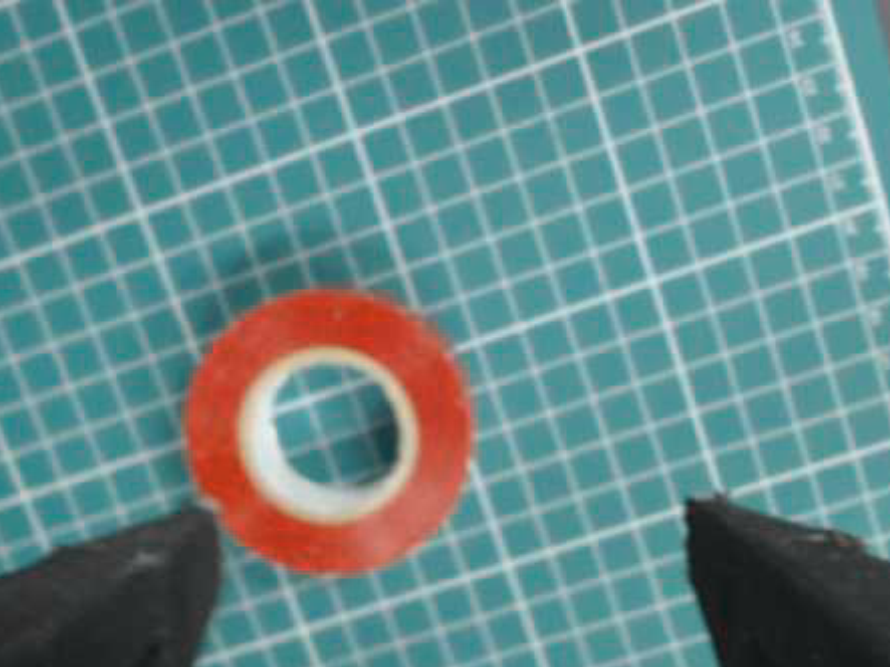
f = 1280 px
Do you know how wide the red vinyl tape is? No need to be exact.
58 millimetres
